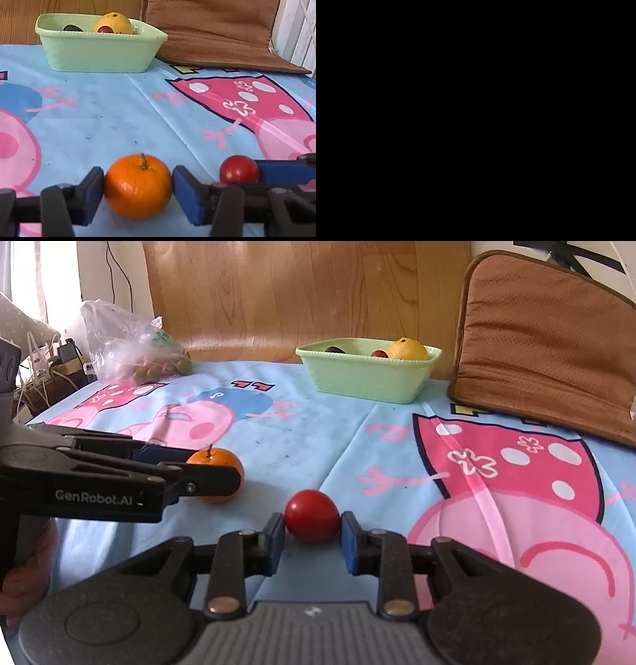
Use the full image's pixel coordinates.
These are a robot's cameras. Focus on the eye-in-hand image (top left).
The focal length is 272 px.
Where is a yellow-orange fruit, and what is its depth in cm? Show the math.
Pixel: (112, 23)
Edge pixels: (95, 22), (131, 23)
Apparent size = √((131 - 95)² + (23 - 22)²) = 36 px
Real size ≈ 5.7 cm
Distance = focal length · real size / apparent size = 272 · 5.7 / 36 = 43.1 cm
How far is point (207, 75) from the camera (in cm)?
39.3
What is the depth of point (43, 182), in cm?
16.5
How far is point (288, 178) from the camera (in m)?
0.174
